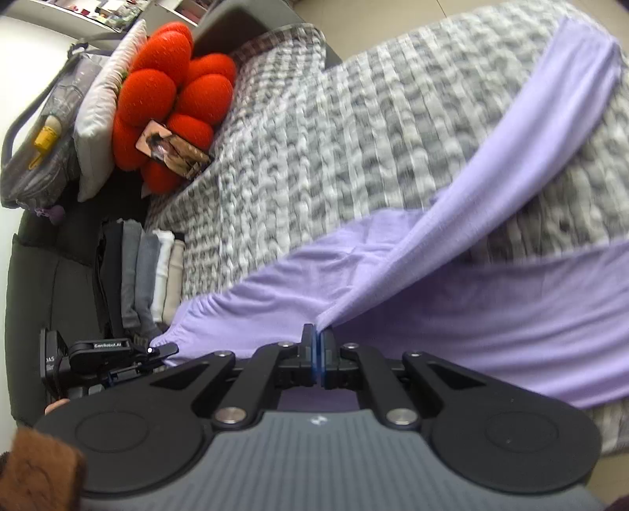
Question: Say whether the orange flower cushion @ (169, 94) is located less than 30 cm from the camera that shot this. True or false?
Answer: false

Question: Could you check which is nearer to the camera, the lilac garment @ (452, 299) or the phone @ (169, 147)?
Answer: lilac garment

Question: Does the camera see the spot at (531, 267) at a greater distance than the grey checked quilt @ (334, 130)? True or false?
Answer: false

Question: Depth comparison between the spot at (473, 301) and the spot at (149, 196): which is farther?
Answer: spot at (149, 196)

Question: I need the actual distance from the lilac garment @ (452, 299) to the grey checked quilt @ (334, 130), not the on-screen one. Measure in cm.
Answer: 21.7

